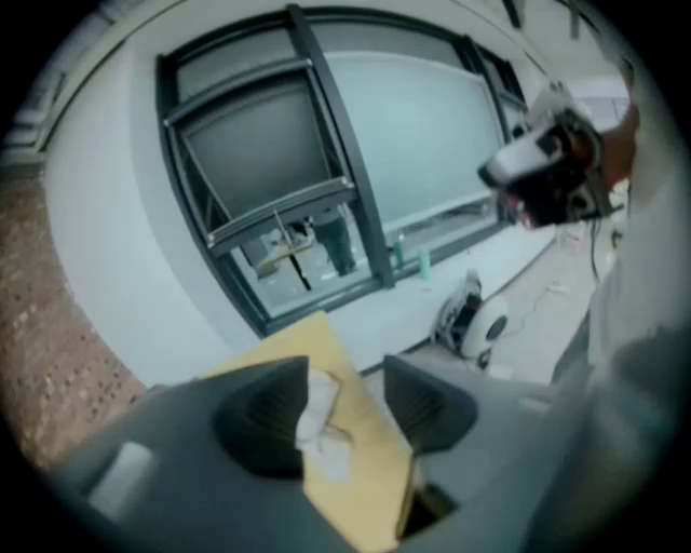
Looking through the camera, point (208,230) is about 721 mm away.
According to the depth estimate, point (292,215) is 796 mm from the camera.
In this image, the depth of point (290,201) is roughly 770 mm.
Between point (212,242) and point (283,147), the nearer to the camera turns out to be point (212,242).
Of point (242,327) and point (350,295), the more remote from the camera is point (350,295).
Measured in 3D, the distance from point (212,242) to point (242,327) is 518 mm.
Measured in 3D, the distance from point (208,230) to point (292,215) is 486 mm.
